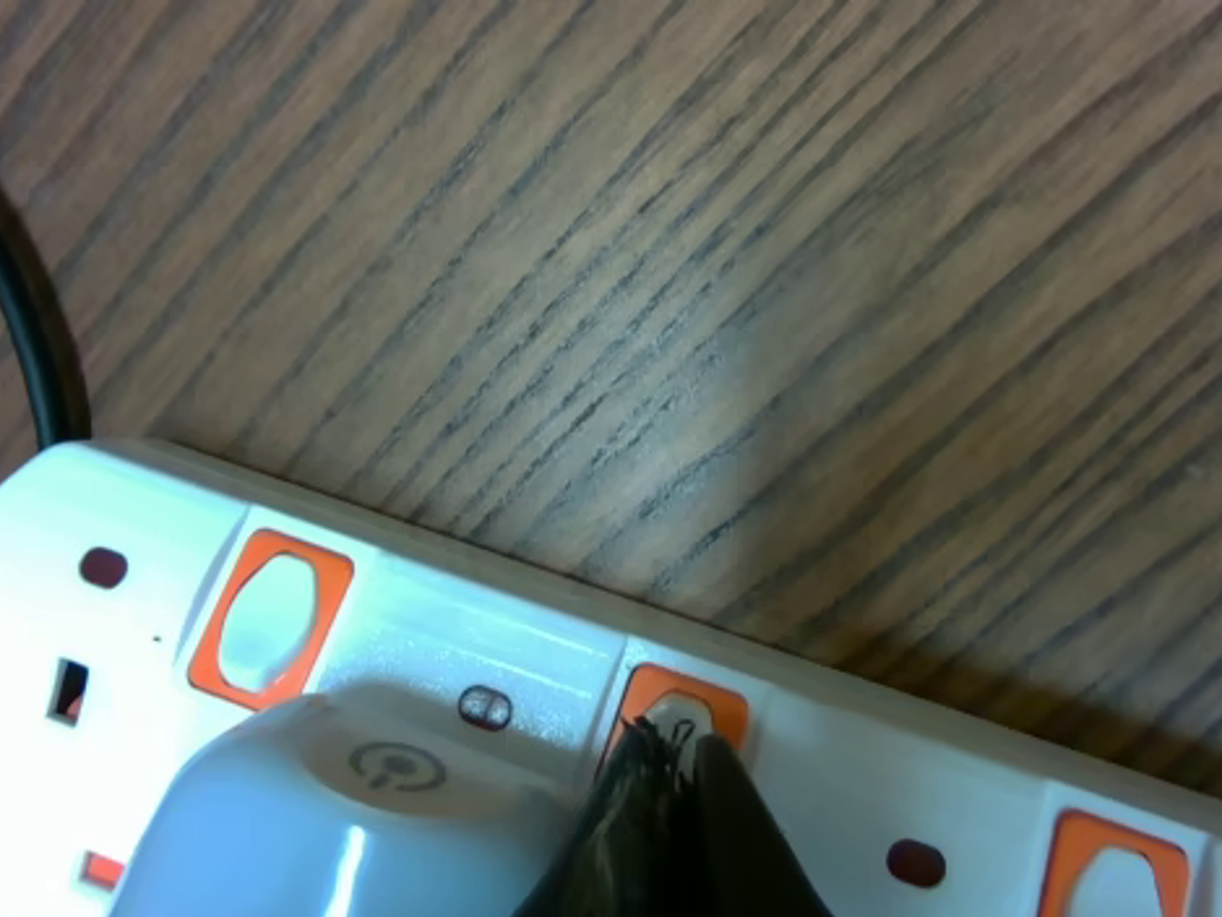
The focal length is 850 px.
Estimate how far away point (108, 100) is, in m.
0.138
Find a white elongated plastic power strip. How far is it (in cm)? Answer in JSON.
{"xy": [14, 772], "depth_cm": 10.9}
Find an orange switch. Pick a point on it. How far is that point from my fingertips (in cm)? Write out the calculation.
Where the fingertips would meet: pixel (686, 776), depth ≈ 9.5 cm
Orange switch: pixel (287, 584), depth ≈ 11.1 cm
Ahead = object depth − fingertip depth = 11.1 − 9.5 = 1.6 cm
Right of the fingertips ≈ -5.3 cm
Down from the fingertips ≈ -1.9 cm
Straight-line distance = √(ahead² + right² + down²) = √(1.6² + (-5.3)² + (-1.9)²) = 5.9 cm
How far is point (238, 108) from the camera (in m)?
0.135
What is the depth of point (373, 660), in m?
0.109
